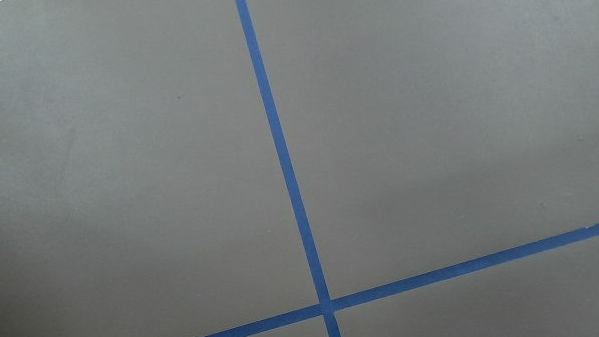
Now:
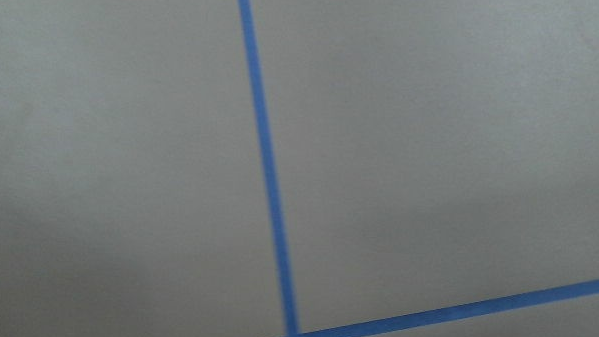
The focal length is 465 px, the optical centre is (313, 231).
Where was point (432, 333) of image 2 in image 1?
[442, 288]
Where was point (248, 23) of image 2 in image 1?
[254, 37]
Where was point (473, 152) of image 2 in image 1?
[463, 129]
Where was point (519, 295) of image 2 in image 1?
[514, 248]
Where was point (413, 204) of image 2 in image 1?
[415, 180]
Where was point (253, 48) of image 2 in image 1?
[261, 58]
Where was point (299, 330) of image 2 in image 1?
[329, 297]
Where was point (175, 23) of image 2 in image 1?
[190, 44]
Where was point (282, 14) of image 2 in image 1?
[283, 25]
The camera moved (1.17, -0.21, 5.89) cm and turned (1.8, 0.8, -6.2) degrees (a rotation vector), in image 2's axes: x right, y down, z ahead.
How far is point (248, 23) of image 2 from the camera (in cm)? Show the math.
Same point in image 1: (254, 37)
Lens distortion: small
Without the rotation = (254, 37) rotated by (-1.8, -0.8, 6.2) degrees = (268, 48)
Parallax in y = 48 - 23 = 25 px
Pixels from centre = 48 - 231 = -183 px
Depth = (focal length · move down - pixels from centre · move ahead) / parallax = (465 · (-0.21) - (-183) · 5.89) / 25 = (-97.65 - (-1077.87)) / 25 = 980.22 / 25 = 39.2 cm
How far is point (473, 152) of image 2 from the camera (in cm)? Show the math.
Same point in image 1: (463, 129)
Lens distortion: small
Without the rotation = (463, 129) rotated by (-1.8, -0.8, 6.2) degrees = (464, 161)
Parallax in x = 464 - 473 = -9 px, too small to triangulate
Depth ≈ 37.0 cm
